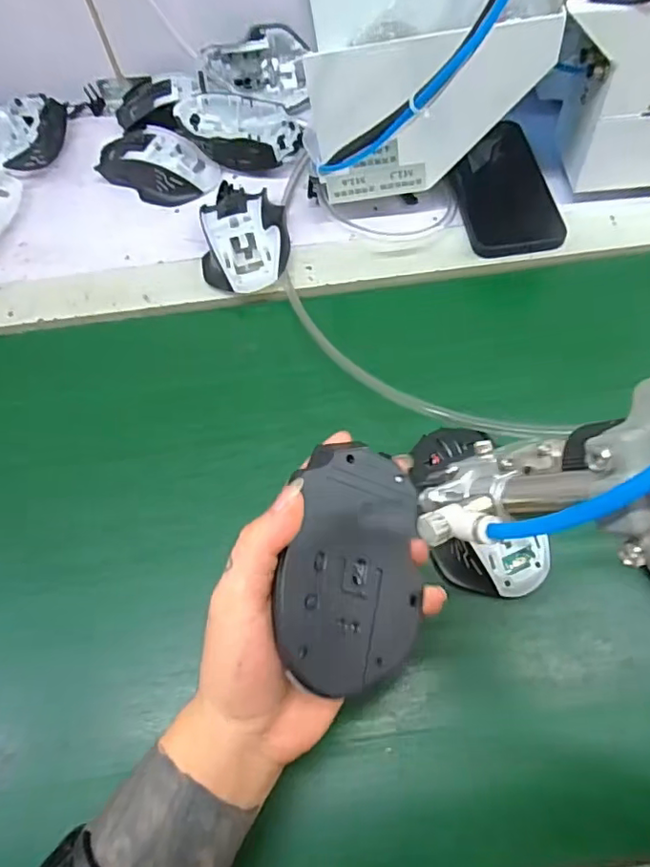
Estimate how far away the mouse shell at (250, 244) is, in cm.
48.5
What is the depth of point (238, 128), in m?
0.521
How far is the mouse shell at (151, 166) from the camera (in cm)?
53.1
